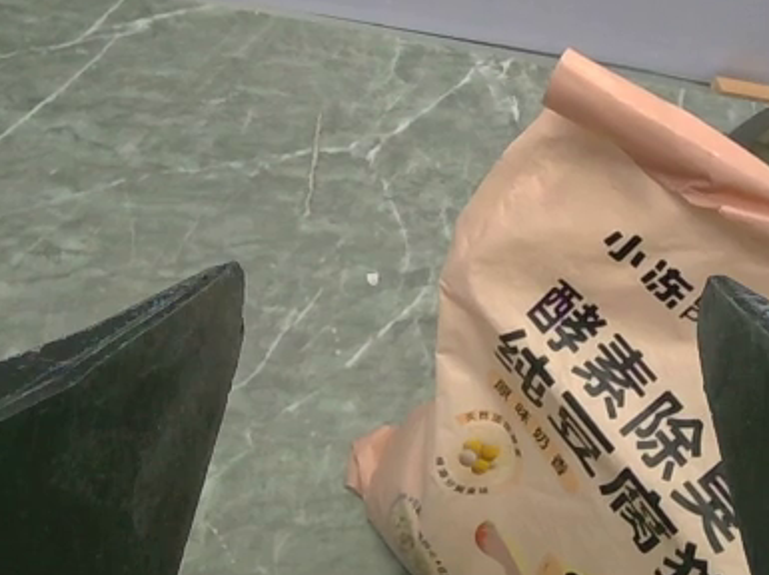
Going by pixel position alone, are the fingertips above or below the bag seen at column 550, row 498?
In the 2D image, the fingertips are above the bag seen at column 550, row 498.
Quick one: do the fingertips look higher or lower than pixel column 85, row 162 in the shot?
The fingertips are lower in the shot.
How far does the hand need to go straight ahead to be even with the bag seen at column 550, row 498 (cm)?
1.9cm along the approach axis.
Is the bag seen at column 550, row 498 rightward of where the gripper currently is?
Yes
